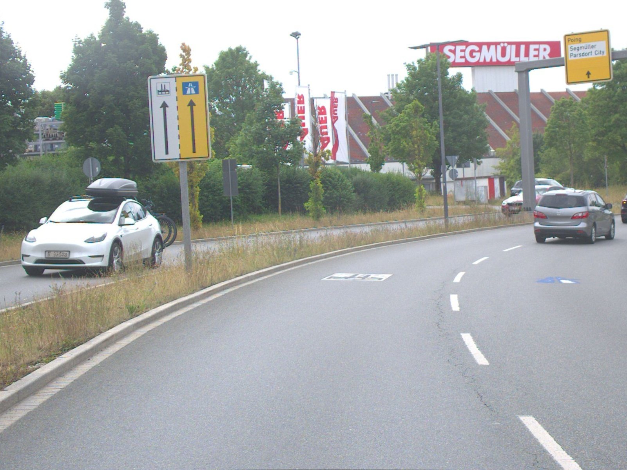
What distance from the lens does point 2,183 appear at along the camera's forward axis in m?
50.0

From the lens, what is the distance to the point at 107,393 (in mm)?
10494

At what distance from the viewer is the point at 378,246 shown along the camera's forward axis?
1449 inches

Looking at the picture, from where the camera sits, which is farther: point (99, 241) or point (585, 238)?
point (585, 238)

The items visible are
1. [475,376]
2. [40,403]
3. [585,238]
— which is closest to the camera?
[40,403]

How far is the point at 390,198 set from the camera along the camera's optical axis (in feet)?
241

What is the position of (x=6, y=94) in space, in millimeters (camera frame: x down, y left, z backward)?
(-4697, 10348, -45450)

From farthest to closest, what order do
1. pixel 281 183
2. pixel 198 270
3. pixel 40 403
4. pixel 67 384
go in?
1. pixel 281 183
2. pixel 198 270
3. pixel 67 384
4. pixel 40 403

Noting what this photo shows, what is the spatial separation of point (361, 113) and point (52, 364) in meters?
66.6

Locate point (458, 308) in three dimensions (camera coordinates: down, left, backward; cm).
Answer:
(103, -204, -1890)

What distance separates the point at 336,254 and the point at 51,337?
18584 mm

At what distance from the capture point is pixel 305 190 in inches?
2738

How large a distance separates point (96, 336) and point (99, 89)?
4313cm

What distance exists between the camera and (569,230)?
39048 millimetres

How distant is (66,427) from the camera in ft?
29.5

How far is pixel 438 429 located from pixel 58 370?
358cm

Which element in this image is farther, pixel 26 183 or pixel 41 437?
pixel 26 183

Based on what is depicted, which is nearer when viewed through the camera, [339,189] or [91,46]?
[91,46]

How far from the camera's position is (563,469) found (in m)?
7.80

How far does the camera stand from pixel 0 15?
1802 inches

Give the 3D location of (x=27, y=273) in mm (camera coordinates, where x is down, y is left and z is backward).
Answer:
(785, 5888, -27735)

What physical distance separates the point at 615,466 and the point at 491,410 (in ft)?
6.78

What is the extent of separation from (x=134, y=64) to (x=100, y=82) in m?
1.86
